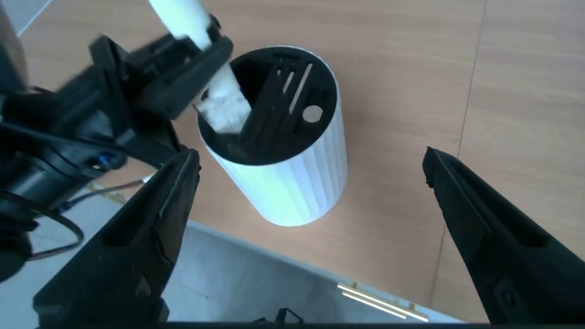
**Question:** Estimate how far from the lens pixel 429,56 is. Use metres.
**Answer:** 0.550 metres

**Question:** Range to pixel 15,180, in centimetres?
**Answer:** 25.8 centimetres

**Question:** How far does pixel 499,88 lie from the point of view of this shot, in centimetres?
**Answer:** 49.3 centimetres

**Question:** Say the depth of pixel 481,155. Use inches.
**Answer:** 17.6 inches

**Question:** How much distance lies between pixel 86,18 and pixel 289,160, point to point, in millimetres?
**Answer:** 950 millimetres

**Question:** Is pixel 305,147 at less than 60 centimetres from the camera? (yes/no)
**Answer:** yes

